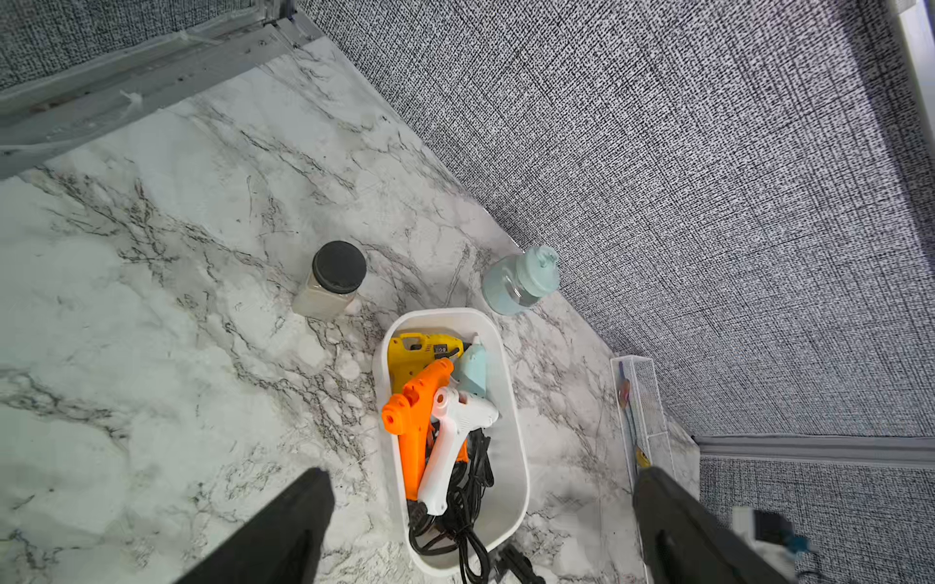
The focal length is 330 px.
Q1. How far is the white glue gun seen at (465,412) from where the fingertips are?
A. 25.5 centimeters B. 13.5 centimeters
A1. A

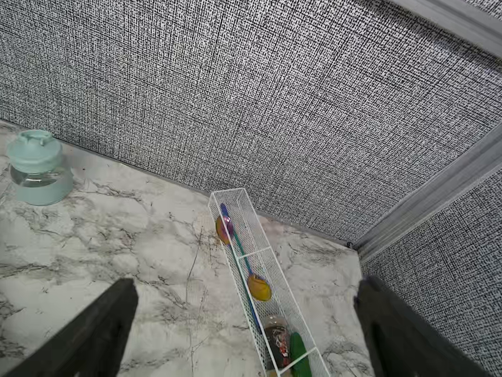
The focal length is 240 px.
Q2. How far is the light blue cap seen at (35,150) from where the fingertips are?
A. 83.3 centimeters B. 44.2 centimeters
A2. B

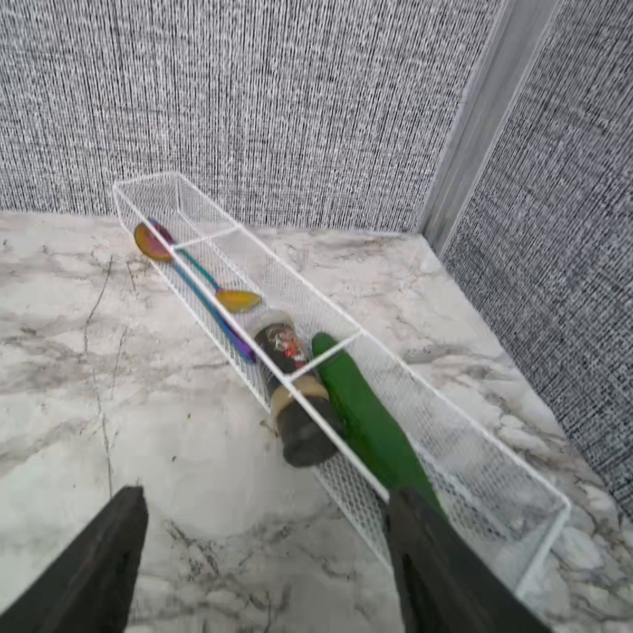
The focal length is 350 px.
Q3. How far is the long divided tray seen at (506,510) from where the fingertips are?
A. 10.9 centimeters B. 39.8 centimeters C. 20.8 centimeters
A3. C

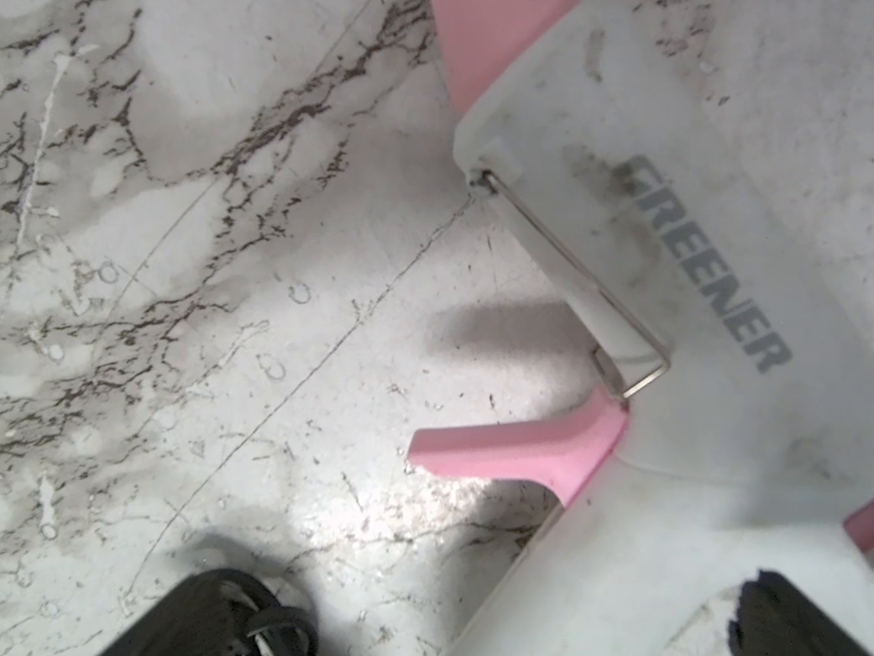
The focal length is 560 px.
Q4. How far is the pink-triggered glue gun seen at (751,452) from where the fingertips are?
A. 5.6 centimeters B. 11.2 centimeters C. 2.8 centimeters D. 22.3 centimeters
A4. A

